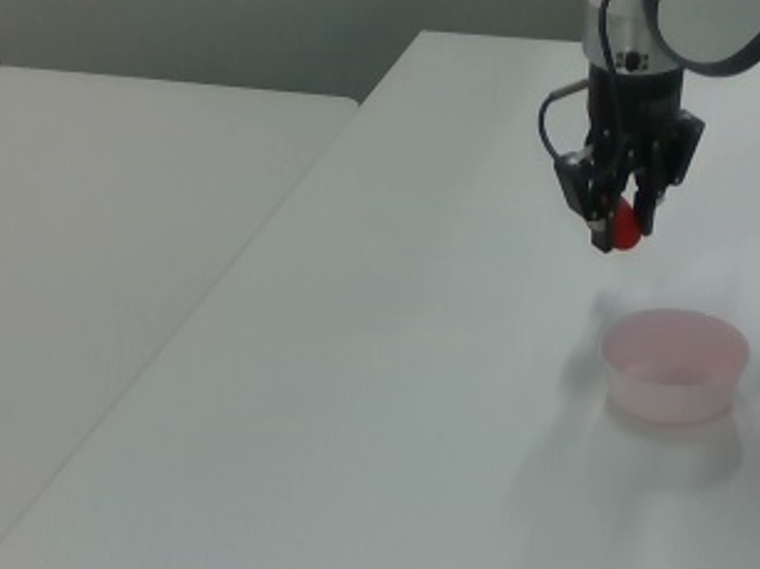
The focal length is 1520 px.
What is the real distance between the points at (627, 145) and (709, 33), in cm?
22.5
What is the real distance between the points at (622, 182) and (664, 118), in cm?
7.0
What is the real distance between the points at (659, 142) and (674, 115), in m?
0.037
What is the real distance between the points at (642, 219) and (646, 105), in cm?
14.8
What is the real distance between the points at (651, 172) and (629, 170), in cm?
3.2
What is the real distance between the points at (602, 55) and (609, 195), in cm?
13.2
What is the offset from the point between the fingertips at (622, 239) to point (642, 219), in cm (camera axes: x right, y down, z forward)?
1.7, -1.7, -0.2
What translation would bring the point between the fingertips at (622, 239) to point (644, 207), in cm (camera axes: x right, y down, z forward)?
1.7, -2.6, -1.2
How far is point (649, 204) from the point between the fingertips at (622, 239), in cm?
3.9
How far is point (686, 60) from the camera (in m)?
1.049
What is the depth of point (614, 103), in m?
1.200
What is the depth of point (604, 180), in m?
1.270
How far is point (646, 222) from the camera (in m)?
1.317
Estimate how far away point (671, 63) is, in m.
1.166
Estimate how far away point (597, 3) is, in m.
1.153
